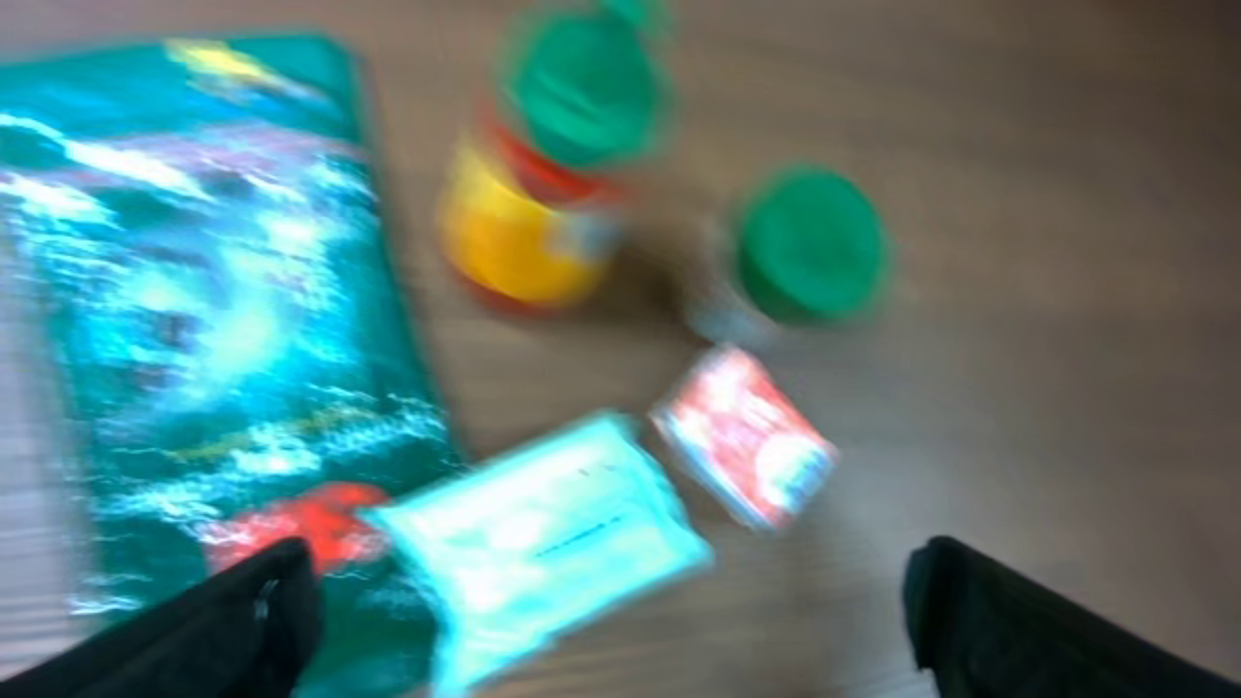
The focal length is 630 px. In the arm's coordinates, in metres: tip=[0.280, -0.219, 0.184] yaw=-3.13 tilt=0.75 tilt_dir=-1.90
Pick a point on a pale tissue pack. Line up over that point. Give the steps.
Pale tissue pack: pixel (553, 534)
Going straight down, the gripper lands at: (490, 527)
Gap right in the picture ≈ 0.026 m
Gap up in the picture ≈ -0.002 m
Picture right, in the arm's axes = (cos(yaw), sin(yaw)) = (cos(-3.13), sin(-3.13)) = (-1.000, -0.012)
Picture up, in the arm's axes = (-sin(yaw), cos(yaw)) = (0.012, -1.000)
Move = gap right × picture right + gap up × picture up = 0.026 × (-1.000, -0.012) + (-0.002) × (0.012, -1.000) = (-0.026, 0.002) m
New position = tip + move = (0.280, -0.219) + (-0.026, 0.002) = (0.254, -0.217) m
Distance to move = √((-0.026)² + 0.002²) = 0.026 m
Lined up before the move (within 0.02 m)? 0.026 ≥ 0.02, so no
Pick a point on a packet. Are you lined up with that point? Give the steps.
Packet: pixel (751, 448)
Going straight down, the gripper lands at: (490, 527)
Gap right in the picture ≈ 0.117 m
Gap up in the picture ≈ 0.037 m
Picture right, in the arm's axes = (cos(yaw), sin(yaw)) = (cos(-3.13), sin(-3.13)) = (-1.000, -0.012)
Picture up, in the arm's axes = (-sin(yaw), cos(yaw)) = (0.012, -1.000)
Move = gap right × picture right + gap up × picture up = 0.117 × (-1.000, -0.012) + 0.037 × (0.012, -1.000) = (-0.117, -0.038) m
New position = tip + move = (0.280, -0.219) + (-0.117, -0.038) = (0.163, -0.257) m
Distance to move = √((-0.117)² + (-0.038)²) = 0.123 m
Lined up (within 0.02 m)? 0.123 ≥ 0.02, so no
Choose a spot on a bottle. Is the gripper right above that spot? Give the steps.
Bottle: pixel (571, 119)
Going straight down, the gripper lands at: (490, 527)
Gap right in the picture ≈ -0.001 m
Gap up in the picture ≈ 0.106 m
Picture right, in the arm's axes = (cos(yaw), sin(yaw)) = (cos(-3.13), sin(-3.13)) = (-1.000, -0.012)
Picture up, in the arm's axes = (-sin(yaw), cos(yaw)) = (0.012, -1.000)
Move = gap right × picture right + gap up × picture up = -0.001 × (-1.000, -0.012) + 0.106 × (0.012, -1.000) = (0.002, -0.106) m
New position = tip + move = (0.280, -0.219) + (0.002, -0.106) = (0.282, -0.325) m
Distance to move = √(0.002² + (-0.106)²) = 0.106 m
Lined up (within 0.02 m)? 0.106 ≥ 0.02, so no
